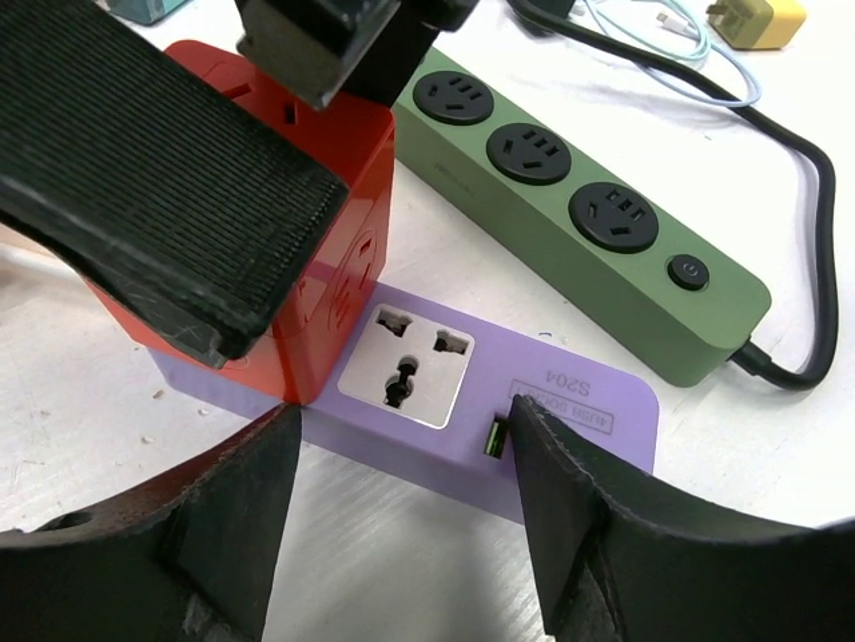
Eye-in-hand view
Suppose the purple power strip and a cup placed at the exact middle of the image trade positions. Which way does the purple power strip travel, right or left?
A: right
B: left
B
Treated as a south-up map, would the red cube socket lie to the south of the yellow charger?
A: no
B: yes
A
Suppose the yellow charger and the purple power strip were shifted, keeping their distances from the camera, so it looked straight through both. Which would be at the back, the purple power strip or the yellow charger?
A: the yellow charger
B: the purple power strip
A
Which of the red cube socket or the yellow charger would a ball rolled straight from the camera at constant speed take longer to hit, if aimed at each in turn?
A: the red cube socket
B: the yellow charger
B
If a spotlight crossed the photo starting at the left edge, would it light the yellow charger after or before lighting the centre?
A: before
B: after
B
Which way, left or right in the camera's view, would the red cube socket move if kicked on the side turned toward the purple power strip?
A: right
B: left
B
